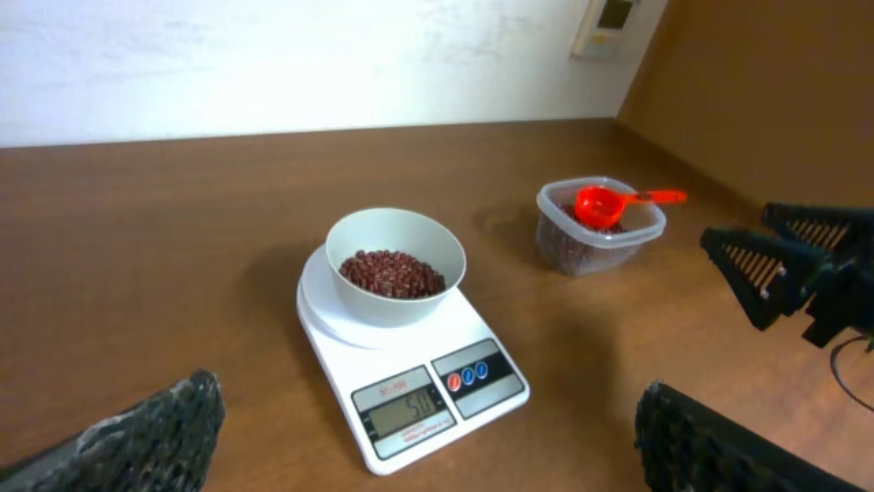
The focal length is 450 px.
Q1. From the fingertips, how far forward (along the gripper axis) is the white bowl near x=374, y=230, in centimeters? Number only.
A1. 31.6

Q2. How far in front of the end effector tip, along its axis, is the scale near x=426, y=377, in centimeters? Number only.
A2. 20.6

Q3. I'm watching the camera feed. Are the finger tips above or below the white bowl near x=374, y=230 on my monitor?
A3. below

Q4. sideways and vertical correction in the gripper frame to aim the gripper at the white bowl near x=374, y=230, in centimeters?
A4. left by 6.0, down by 9.9

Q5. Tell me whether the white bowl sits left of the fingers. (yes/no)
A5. yes

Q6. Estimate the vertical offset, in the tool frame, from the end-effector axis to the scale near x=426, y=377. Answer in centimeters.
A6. down by 18.1

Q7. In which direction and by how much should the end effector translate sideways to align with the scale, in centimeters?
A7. left by 0.9

